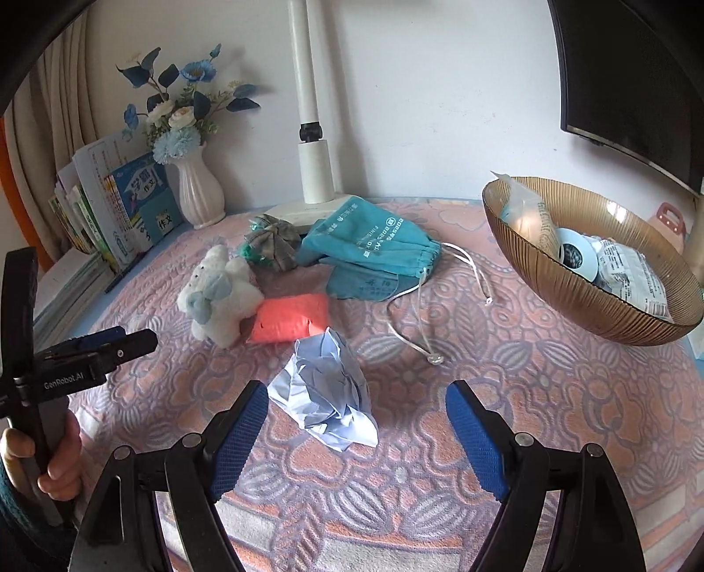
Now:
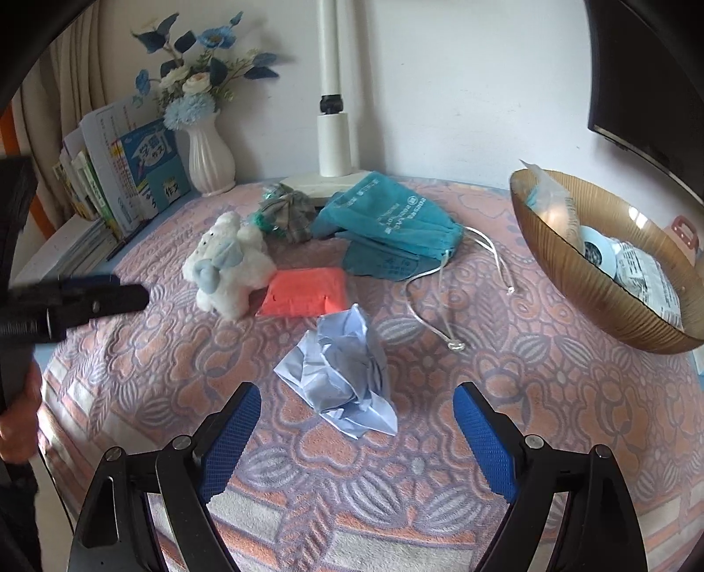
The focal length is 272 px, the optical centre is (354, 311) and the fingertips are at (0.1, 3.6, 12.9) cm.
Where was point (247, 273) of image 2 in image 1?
[237, 303]
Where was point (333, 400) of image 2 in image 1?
[315, 417]
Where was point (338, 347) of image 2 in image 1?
[315, 368]
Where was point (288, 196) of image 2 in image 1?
[273, 226]
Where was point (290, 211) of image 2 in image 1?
[275, 241]
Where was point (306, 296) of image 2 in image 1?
[291, 322]
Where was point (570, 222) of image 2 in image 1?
[543, 227]
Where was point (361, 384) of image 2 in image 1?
[341, 401]
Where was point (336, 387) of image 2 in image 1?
[316, 405]
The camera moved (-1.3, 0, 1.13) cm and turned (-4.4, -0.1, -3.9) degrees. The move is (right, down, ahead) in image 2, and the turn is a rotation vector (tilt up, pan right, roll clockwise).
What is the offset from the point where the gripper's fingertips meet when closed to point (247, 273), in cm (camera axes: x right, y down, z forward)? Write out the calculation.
Match in image 1: (237, 303)
Lens distortion: small
With the camera's turn undone = (237, 303) rotated by (4.4, 0.1, 3.9) degrees = (238, 274)
Parallax in x = 238 - 247 = -9 px, too small to triangulate
Depth by eye ≈ 19.1 cm
Right of the camera ≈ -8.0 cm
Down from the camera ≈ -2.8 cm
Offset = (right, down, depth) - fingertips = (-8.0, -2.8, 19.1) - (0.1, 3.6, 12.9) = (-8.1, -6.4, 6.2) cm
Would the fingertips close on that exact spot? no
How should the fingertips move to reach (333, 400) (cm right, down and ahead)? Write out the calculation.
Match in image 1: (315, 417)
Lens distortion: small
With the camera's turn undone = (315, 417) rotated by (4.4, 0.1, 3.9) degrees = (310, 391)
Parallax in x = 310 - 333 = -23 px
Pixels from centre = 310 - 354 = -44 px
Depth = (focal length × move right - pixels from centre × move ahead) / parallax = (272 × (-1.3) - (-44) × 1.13) / (-23) = (-353.6 - (-49.72)) / (-23) = -303.88 / (-23) = 13.2 cm
Right of the camera ≈ -1.1 cm
Down from the camera ≈ 4.5 cm
Offset = (right, down, depth) - fingertips = (-1.1, 4.5, 13.2) - (0.1, 3.6, 12.9) = (-1.2, 0.9, 0.3) cm
Would the fingertips close on that exact spot? yes
